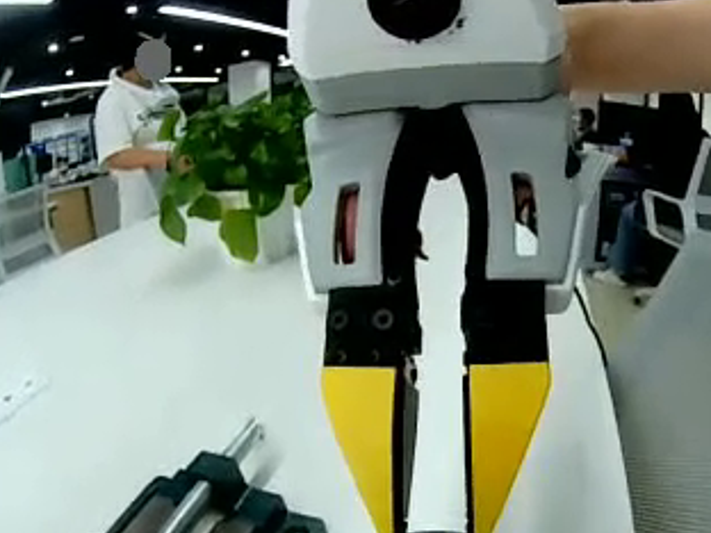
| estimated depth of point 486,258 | 12.5 centimetres |
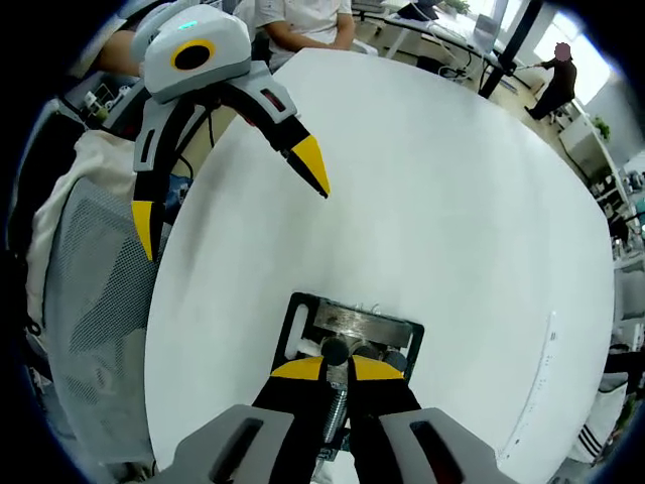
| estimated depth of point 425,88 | 28.8 centimetres |
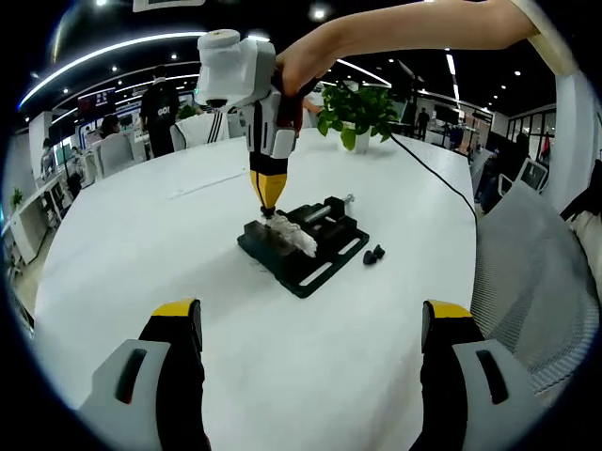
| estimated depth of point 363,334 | 16.5 centimetres |
